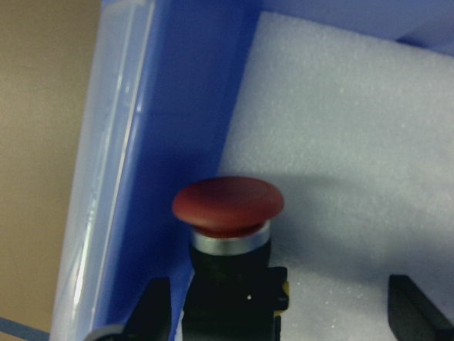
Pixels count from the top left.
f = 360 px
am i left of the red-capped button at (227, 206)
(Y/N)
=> N.
